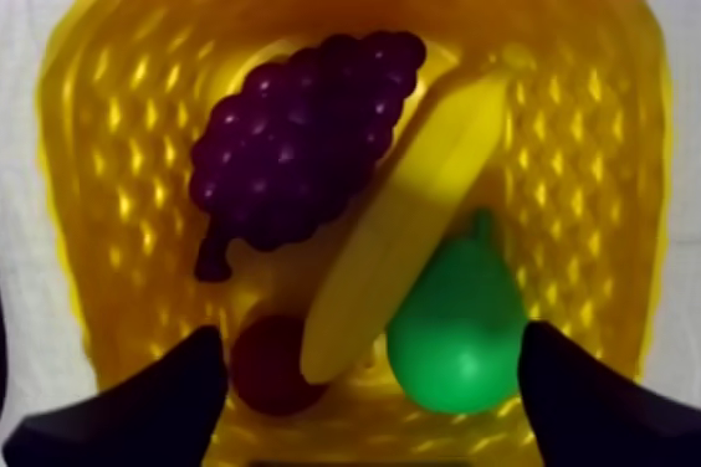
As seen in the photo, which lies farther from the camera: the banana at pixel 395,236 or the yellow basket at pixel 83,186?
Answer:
the banana
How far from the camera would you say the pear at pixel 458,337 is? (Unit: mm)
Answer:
187 mm
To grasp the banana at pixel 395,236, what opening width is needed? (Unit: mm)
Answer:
32 mm
